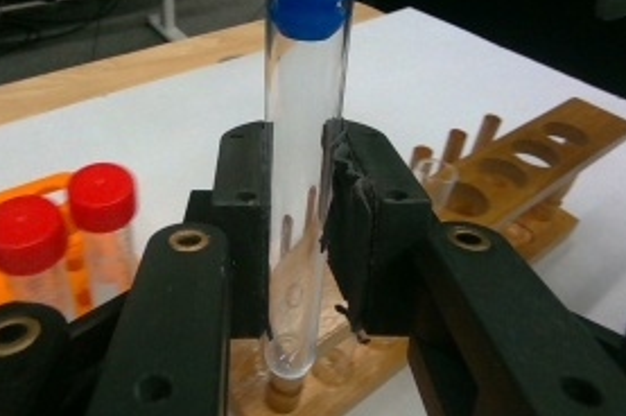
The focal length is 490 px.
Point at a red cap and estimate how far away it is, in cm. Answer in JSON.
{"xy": [25, 229], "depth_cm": 12.8}
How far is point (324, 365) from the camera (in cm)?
21.3
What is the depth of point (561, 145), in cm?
24.2
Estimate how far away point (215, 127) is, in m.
0.388
